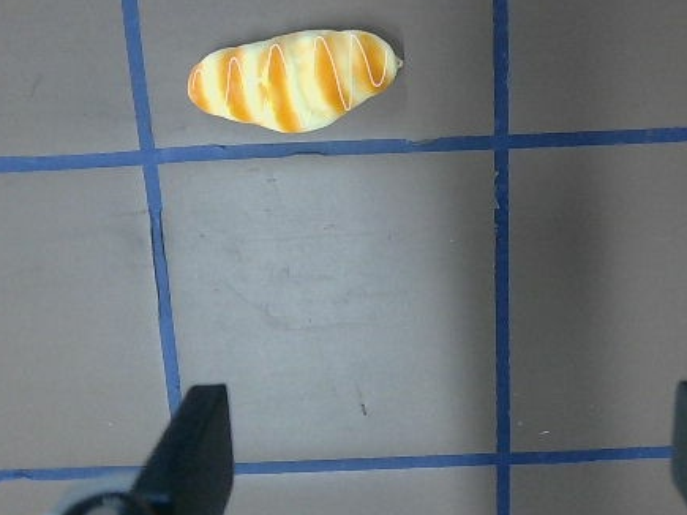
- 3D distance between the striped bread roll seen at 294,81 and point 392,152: 0.082 meters
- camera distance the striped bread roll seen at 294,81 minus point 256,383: -0.084 meters
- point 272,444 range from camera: 0.554 meters
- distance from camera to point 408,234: 0.508 meters
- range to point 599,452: 0.542 meters
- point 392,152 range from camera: 0.491 meters
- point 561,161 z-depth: 0.487 meters
